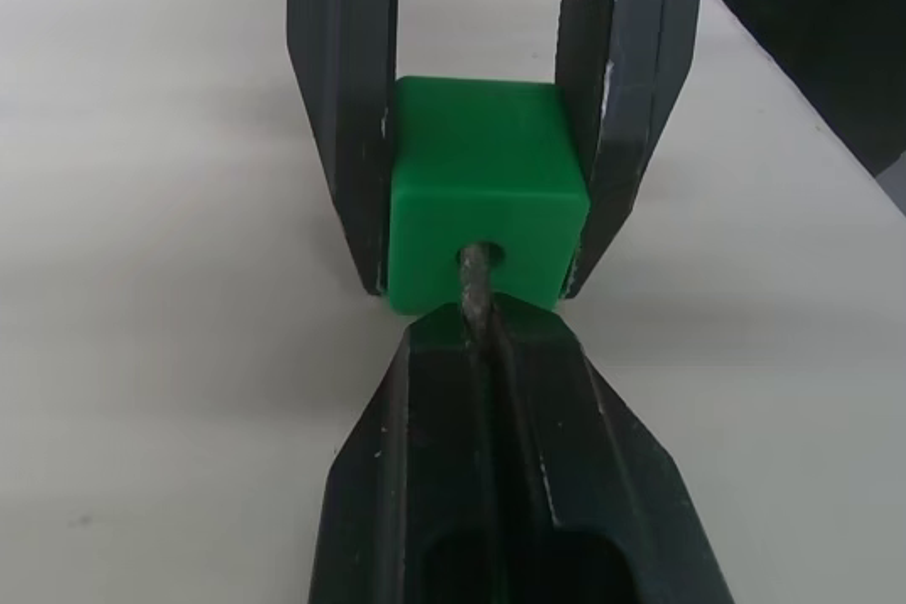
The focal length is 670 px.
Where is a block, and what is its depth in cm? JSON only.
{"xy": [486, 164], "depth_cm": 9.5}
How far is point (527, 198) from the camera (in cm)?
9.4
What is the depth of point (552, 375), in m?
0.069
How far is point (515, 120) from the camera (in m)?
0.101
